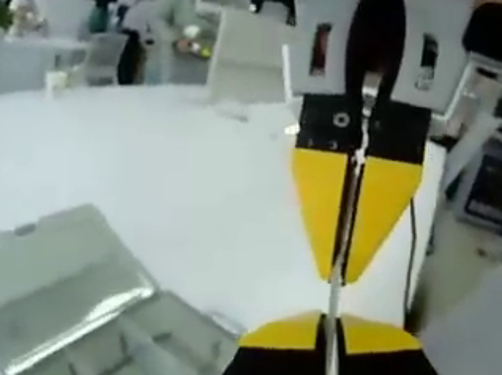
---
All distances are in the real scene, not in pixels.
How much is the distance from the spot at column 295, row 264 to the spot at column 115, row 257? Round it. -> A string stretched from the spot at column 295, row 264 to the spot at column 115, row 257 would measure 0.2 meters.
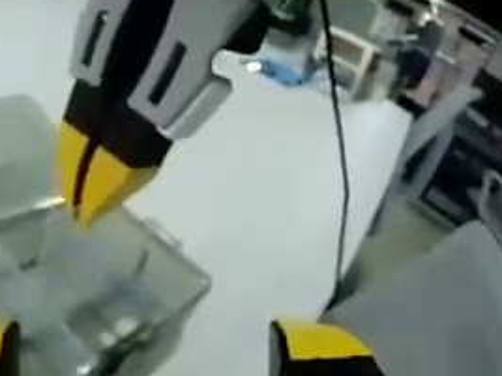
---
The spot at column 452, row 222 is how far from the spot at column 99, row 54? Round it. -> The real-world distance between the spot at column 99, row 54 and the spot at column 452, row 222 is approximately 3.1 meters.
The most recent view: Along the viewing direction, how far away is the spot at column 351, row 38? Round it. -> The estimated depth of the spot at column 351, row 38 from the camera is 1.3 meters.
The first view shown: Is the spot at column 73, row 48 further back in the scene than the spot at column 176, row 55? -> Yes.
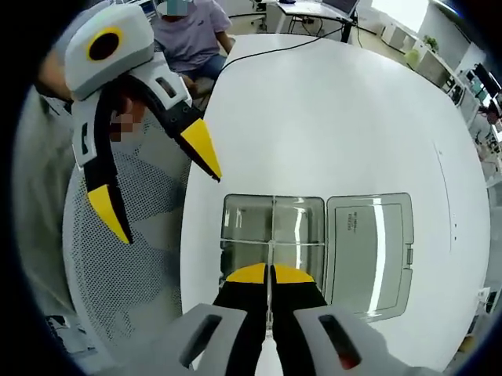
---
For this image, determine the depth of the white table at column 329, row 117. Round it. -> The white table at column 329, row 117 lies at roughly 0.3 meters from the camera.
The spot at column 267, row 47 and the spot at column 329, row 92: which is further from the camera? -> In this photo, of the spot at column 267, row 47 and the spot at column 329, row 92, the more distant one is the spot at column 267, row 47.
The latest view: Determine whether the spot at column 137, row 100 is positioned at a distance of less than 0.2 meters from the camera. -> Yes.
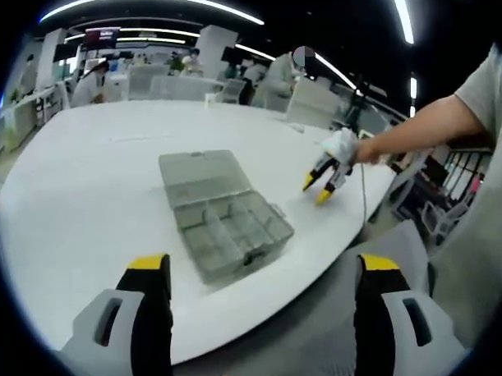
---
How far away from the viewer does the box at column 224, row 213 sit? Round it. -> The camera sees the box at column 224, row 213 at a depth of 0.3 meters.
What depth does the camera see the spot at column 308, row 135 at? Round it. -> The estimated depth of the spot at column 308, row 135 from the camera is 1.1 meters.
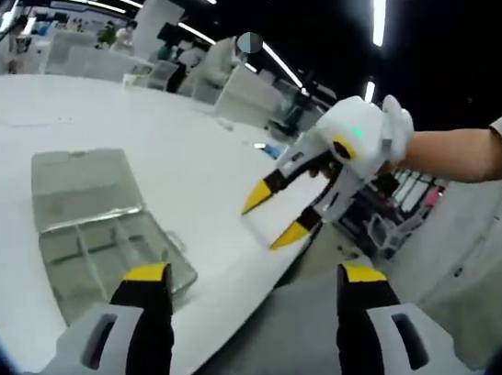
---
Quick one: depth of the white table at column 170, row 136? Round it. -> Seen from the camera, the white table at column 170, row 136 lies at a depth of 0.6 meters.
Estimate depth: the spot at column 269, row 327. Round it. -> The camera's distance to the spot at column 269, row 327 comes out to 0.2 meters.
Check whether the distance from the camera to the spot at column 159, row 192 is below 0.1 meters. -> No.
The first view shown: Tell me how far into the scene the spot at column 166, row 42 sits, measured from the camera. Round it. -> The depth of the spot at column 166, row 42 is 1.5 meters.
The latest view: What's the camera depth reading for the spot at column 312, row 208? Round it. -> The spot at column 312, row 208 is at a depth of 0.2 meters.
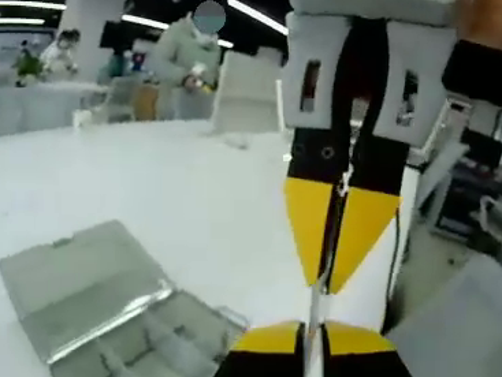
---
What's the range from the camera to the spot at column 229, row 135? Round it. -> The depth of the spot at column 229, row 135 is 1.2 meters.
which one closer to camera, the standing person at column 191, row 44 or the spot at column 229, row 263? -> From the camera's viewpoint, the closer of the standing person at column 191, row 44 and the spot at column 229, row 263 is the spot at column 229, row 263.
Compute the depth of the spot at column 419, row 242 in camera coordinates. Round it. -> The spot at column 419, row 242 appears at a camera distance of 2.3 meters.
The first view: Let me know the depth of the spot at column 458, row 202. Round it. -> The camera sees the spot at column 458, row 202 at a depth of 2.7 meters.
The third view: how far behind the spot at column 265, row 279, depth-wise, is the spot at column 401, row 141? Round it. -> Taking the spot at column 265, row 279 as the reference, the spot at column 401, row 141 is farther away by 0.2 meters.
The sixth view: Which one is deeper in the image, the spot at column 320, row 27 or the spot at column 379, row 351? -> Out of the spot at column 379, row 351 and the spot at column 320, row 27, the one further from the camera is the spot at column 320, row 27.
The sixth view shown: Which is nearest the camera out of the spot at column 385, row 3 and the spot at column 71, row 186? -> The nearer to the camera, of the spot at column 385, row 3 and the spot at column 71, row 186, is the spot at column 385, row 3.
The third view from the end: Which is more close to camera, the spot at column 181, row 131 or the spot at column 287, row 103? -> In the depth comparison of the spot at column 181, row 131 and the spot at column 287, row 103, the closer one is the spot at column 181, row 131.
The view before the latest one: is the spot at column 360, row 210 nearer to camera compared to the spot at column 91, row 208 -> No.
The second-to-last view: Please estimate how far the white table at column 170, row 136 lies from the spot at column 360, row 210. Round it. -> A string stretched from the white table at column 170, row 136 to the spot at column 360, row 210 would measure 2.9 meters.
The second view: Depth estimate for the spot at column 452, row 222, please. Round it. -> Relative to the camera, the spot at column 452, row 222 sits at a depth of 2.8 meters.
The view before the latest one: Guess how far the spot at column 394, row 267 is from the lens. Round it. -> The distance between the lens and the spot at column 394, row 267 is 1.8 meters.
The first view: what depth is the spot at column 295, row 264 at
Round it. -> The spot at column 295, row 264 sits 0.4 meters from the camera.
